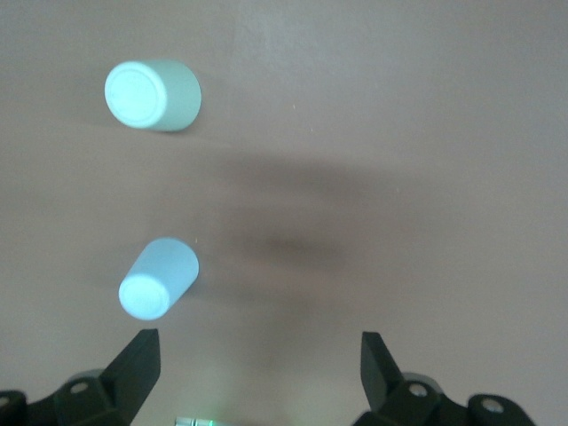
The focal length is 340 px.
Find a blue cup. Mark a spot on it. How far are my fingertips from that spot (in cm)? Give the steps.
Where the fingertips would meet: at (263, 339), depth ~ 16.4 cm
Blue cup: at (160, 277), depth ~ 37.5 cm
Forward = object depth - fingertip depth = 37.5 - 16.4 = 21.1 cm
Right of the fingertips ~ -12.7 cm
Down from the fingertips ~ 0.9 cm
Total distance = sqrt(forward**2 + right**2 + down**2) = sqrt(21.1**2 + (-12.7)**2 + 0.9**2) = 24.6 cm
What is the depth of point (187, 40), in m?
0.358
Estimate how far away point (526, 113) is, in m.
0.369
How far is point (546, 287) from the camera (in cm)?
43.7
